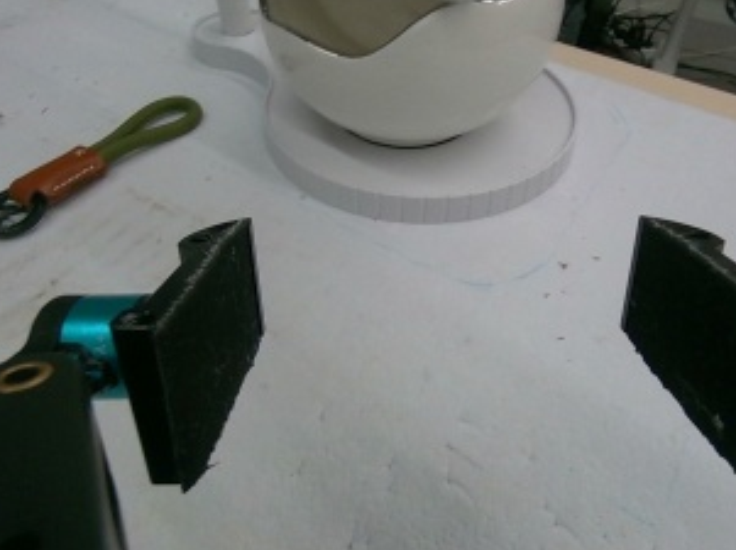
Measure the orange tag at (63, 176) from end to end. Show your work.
Actual size ≈ 4.0 cm
Opposite edges: (16, 201), (100, 157)
Size in pixels = √((100 - 16)² + (201 - 157)²) = 95 px
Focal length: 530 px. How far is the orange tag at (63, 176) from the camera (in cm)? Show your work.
Distance from the camera = focal length × actual size / size in pixels = 530 × 4.0 / 95 = 22.3 cm
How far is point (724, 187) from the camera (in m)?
0.264
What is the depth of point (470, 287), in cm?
21.6
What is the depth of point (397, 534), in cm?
15.3
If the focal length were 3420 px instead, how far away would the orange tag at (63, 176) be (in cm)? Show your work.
Distance from the camera = focal length × actual size / size in pixels = 3420 × 4.0 / 95 = 144.0 cm
